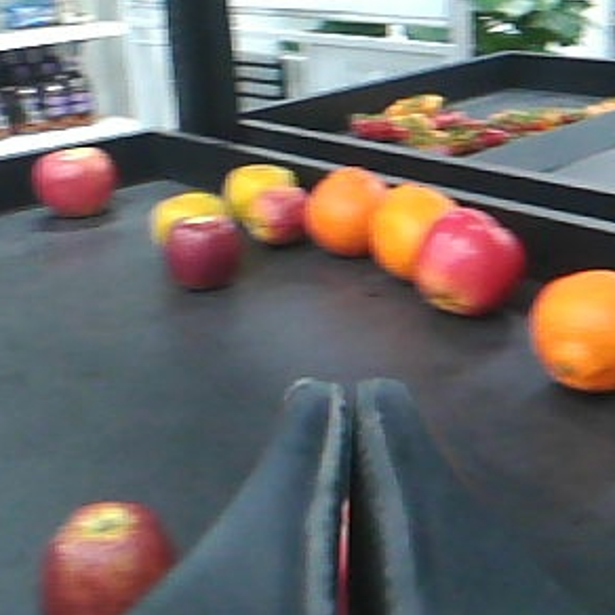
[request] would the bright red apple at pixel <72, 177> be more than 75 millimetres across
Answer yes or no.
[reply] yes
